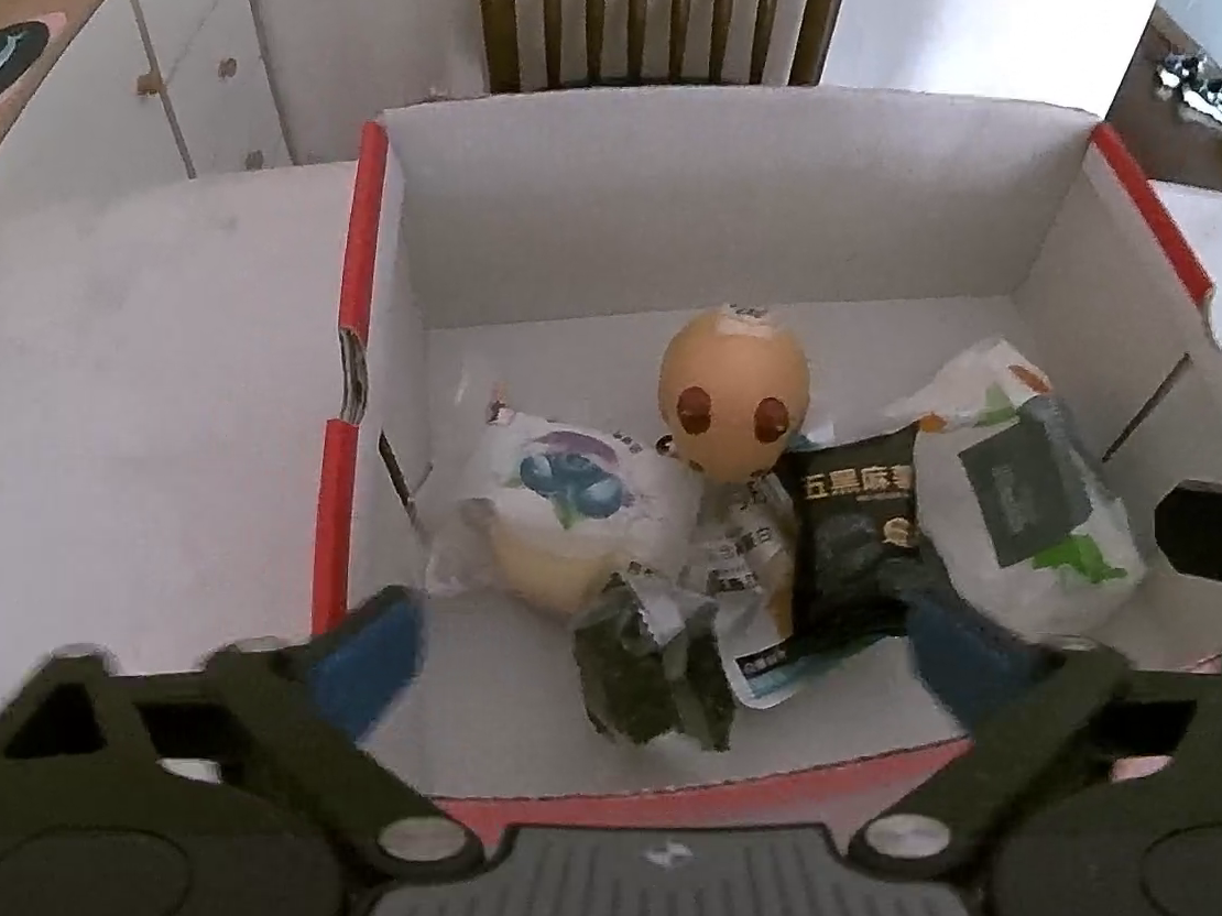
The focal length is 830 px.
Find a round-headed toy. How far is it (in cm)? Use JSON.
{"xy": [732, 396], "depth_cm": 22.9}
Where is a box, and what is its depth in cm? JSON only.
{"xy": [729, 194], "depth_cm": 29.7}
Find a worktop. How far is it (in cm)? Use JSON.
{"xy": [124, 369], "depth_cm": 30.9}
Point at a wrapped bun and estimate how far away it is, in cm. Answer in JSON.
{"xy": [566, 514], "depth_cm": 23.7}
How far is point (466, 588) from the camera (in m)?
0.245
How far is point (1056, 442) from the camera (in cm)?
25.3
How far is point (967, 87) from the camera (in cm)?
113.2
